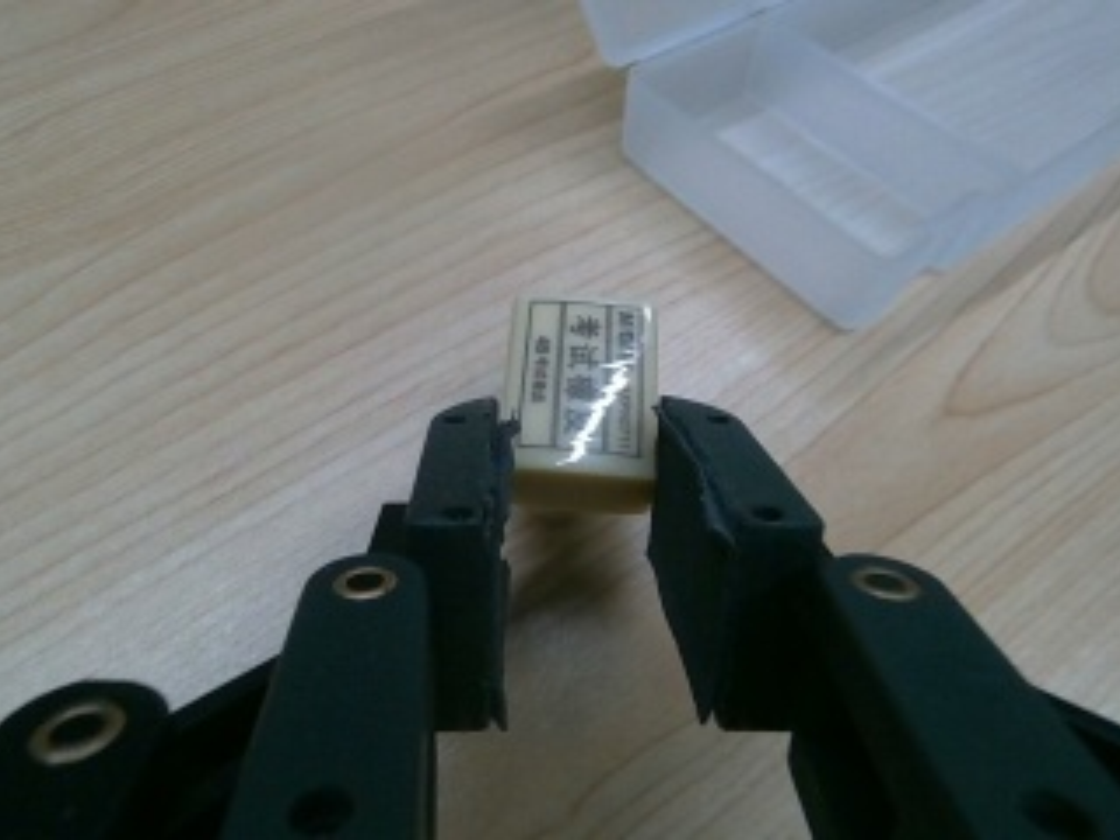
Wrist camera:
the small cream block seen at x=582, y=341 how wide
Measure in centimetres.
Answer:
Probably around 1.9 cm.
Please tell me the depth of the small cream block seen at x=582, y=341 as seen from the camera. Measure in centimetres.
Answer:
10.6 cm, roughly.
